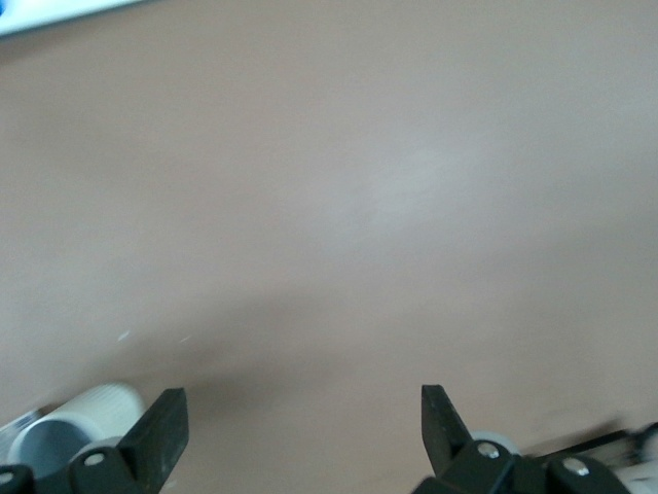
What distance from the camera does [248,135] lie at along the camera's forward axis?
1.516 feet

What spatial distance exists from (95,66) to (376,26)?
32.8 centimetres

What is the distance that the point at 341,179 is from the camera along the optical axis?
0.470 meters

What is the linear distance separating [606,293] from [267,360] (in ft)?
1.397

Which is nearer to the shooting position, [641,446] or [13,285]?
[13,285]

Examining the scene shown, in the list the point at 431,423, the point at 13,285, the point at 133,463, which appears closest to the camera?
the point at 133,463

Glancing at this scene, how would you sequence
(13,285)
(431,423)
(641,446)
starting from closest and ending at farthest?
1. (431,423)
2. (13,285)
3. (641,446)

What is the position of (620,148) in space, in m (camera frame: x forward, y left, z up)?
(0.489, -0.358, 0.124)

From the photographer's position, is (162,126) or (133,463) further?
(162,126)

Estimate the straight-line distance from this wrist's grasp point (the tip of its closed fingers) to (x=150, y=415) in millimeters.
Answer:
60

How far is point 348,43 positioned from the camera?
0.465m

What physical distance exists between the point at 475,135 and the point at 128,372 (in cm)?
49.8

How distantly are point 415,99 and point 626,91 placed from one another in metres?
0.265

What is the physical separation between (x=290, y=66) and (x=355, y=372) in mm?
369

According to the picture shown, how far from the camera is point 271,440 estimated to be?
0.474 meters

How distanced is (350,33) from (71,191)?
1.218 feet

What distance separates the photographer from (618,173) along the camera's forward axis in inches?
19.27

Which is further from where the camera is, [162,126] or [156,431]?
[162,126]

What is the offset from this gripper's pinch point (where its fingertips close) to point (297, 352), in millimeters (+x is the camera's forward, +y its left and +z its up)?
(309, 30, -64)

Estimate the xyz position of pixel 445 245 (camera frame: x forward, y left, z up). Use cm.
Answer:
(47.9, -13.7, 0.4)

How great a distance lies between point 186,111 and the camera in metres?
0.457

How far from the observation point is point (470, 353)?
1.590 feet

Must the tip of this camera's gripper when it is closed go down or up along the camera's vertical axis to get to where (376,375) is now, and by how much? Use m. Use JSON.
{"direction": "down", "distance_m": 0.093}

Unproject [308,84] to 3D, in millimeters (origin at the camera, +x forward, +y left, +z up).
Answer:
(464, 27, 191)

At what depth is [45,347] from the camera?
456 millimetres

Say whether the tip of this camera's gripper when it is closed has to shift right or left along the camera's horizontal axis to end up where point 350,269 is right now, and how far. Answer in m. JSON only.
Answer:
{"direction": "right", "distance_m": 0.033}

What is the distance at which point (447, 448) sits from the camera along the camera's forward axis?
114 mm
